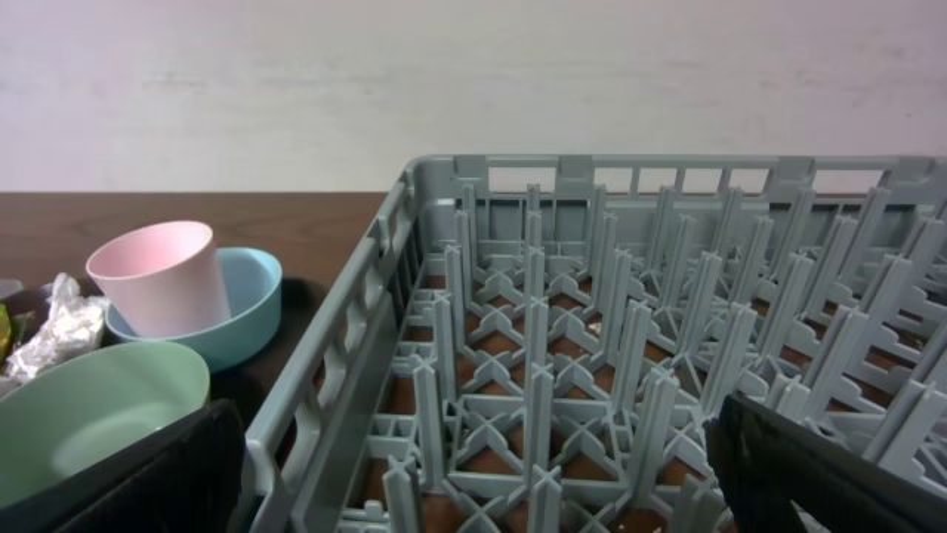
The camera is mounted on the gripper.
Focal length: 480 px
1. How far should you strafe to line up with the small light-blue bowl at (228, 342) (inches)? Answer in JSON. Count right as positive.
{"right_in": -6.7}
